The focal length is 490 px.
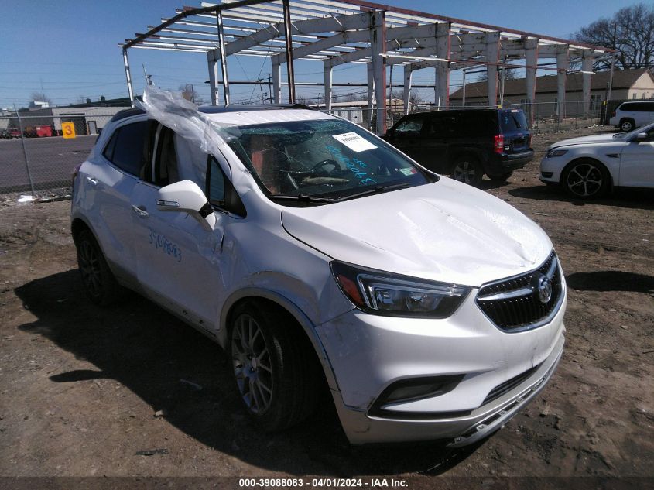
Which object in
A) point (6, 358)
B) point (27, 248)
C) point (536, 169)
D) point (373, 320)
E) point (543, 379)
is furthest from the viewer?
point (536, 169)

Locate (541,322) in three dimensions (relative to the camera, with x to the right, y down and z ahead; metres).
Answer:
(1.04, 0.38, 2.36)

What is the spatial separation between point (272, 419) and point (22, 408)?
1.73 m

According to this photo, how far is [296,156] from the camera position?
3.22m

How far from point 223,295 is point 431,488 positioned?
1.47 metres

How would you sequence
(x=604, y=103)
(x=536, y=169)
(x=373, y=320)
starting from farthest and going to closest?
1. (x=604, y=103)
2. (x=536, y=169)
3. (x=373, y=320)

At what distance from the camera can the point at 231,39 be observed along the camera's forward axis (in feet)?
68.9

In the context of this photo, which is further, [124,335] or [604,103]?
[604,103]

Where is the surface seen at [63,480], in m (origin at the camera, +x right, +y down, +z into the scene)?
(-1.34, 1.19, 2.46)

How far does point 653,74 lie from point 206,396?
77.2m

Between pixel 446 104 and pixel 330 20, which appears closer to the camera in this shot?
pixel 330 20

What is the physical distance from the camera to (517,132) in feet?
35.7

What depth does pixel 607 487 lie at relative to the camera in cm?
231

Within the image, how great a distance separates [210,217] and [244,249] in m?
0.38

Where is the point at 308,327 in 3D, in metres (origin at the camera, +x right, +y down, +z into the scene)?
(-0.09, 0.38, 2.26)

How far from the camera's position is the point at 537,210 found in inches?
327

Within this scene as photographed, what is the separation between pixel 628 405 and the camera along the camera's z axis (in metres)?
2.91

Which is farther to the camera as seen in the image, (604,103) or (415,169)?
(604,103)

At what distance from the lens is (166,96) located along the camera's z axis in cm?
354

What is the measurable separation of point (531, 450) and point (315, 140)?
2.34 meters

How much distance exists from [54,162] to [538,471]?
21.3 meters

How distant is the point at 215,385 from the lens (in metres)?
3.27

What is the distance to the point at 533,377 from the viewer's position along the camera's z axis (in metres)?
2.39
